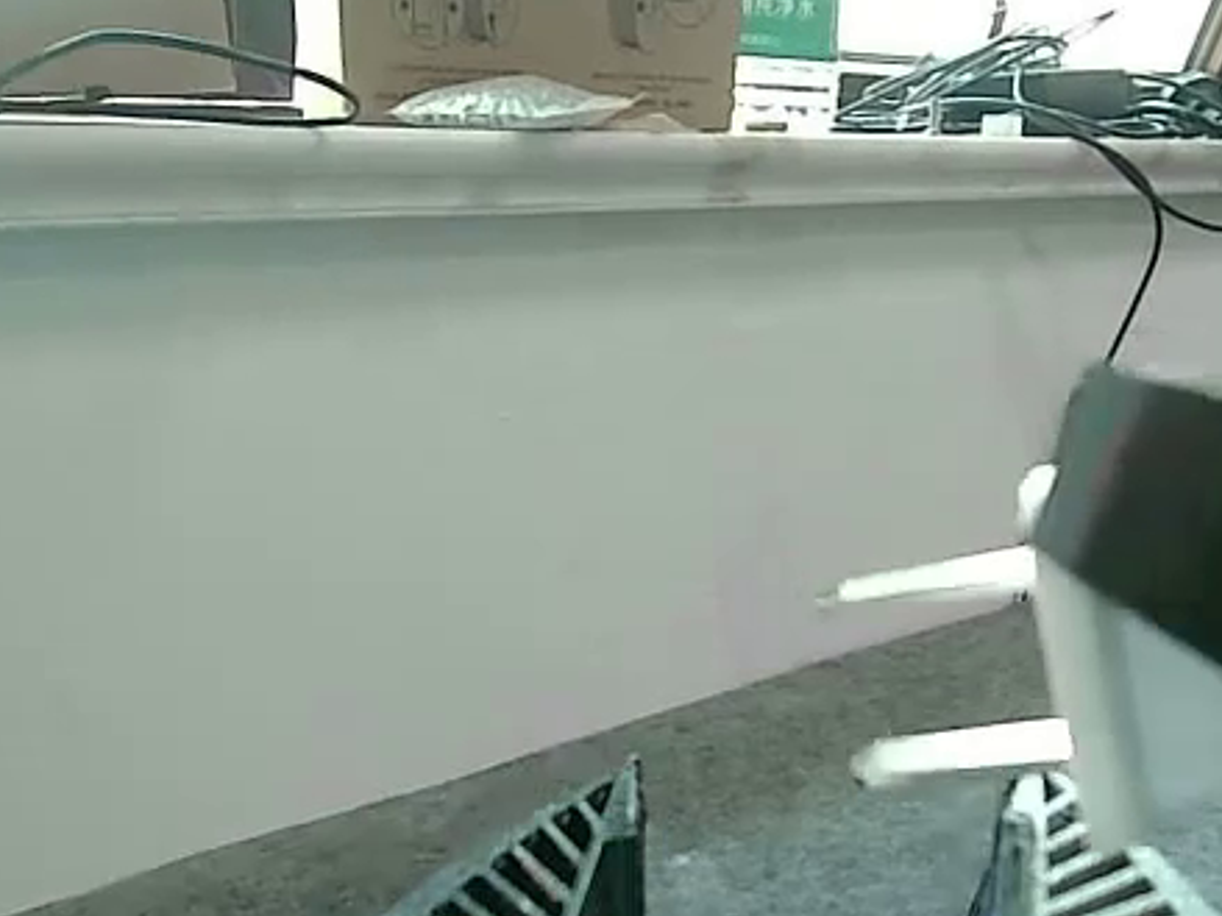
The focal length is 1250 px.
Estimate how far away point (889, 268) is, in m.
0.630
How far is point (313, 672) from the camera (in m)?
0.521
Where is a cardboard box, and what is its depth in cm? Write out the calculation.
Position in the image: (541, 18)
Edges: (343, 32), (736, 32)
Apparent span = 736 - 343 = 393 px
Actual span ≈ 16.1 cm
Distance from the camera = focal length * actual span / apparent span = 1250 * 16.1 / 393 = 51.2 cm
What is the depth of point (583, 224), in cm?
53.0
